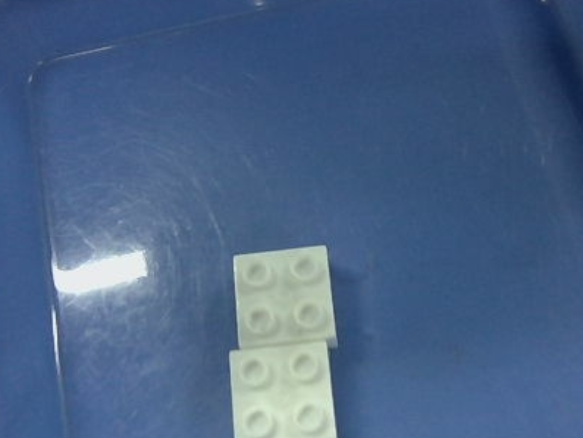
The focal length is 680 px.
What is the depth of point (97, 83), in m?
0.281
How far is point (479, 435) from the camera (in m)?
0.232
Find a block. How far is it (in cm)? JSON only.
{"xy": [282, 394], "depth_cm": 22.0}
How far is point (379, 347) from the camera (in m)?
0.243
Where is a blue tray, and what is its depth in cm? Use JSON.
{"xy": [445, 90], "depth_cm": 27.3}
